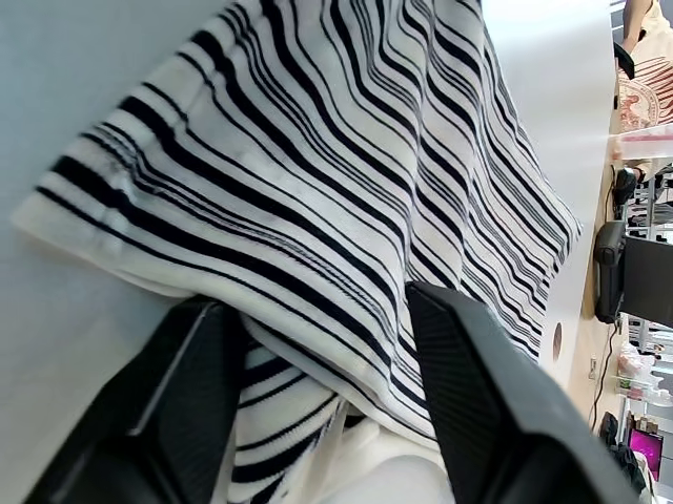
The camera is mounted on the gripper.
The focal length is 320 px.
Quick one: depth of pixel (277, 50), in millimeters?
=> 90 millimetres
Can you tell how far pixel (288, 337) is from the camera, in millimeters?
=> 84 millimetres
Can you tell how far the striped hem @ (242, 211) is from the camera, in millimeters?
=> 82 millimetres
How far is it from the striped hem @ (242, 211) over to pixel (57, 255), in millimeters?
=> 40 millimetres
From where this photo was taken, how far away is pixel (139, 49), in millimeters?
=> 72 millimetres
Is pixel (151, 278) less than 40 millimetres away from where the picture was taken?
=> no
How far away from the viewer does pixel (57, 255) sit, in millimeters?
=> 67 millimetres
